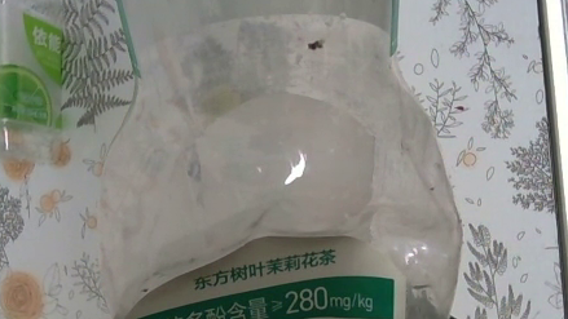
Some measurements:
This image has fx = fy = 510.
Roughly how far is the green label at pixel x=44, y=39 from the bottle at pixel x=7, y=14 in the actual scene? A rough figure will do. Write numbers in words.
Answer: Three centimetres.
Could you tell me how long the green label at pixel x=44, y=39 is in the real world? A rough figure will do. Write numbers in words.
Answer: Four centimetres.
